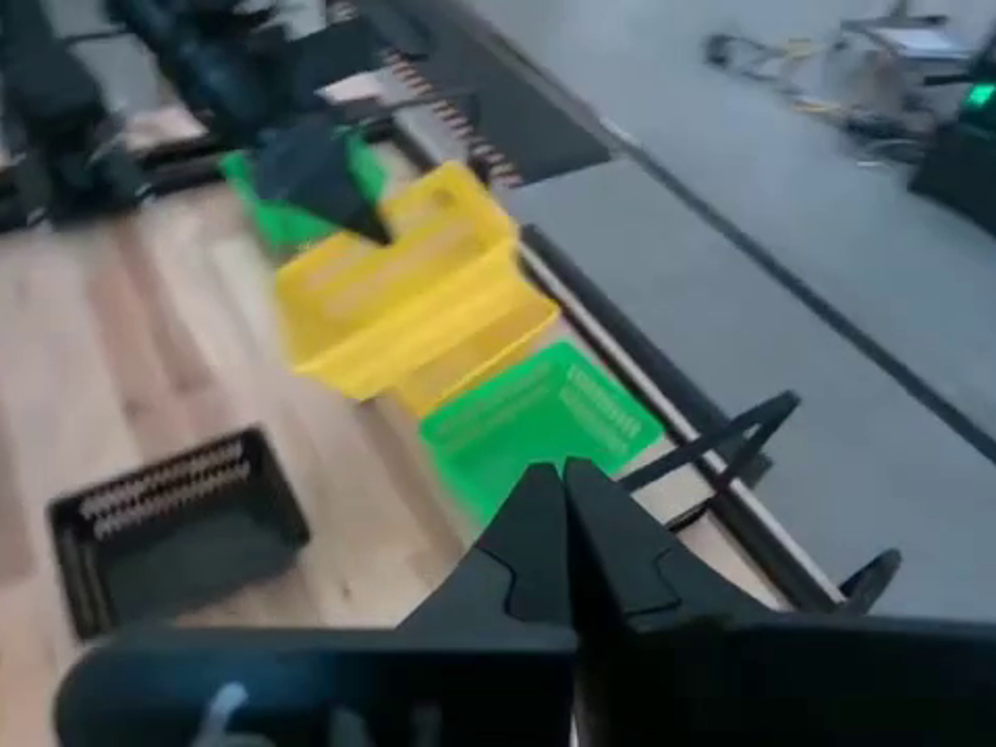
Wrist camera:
Operator: Can I get the width of the black basket near (187, 530) in centimetres? Reply in plain English.
Robot: The physical width of the black basket near (187, 530) comes out to 11.0 centimetres.
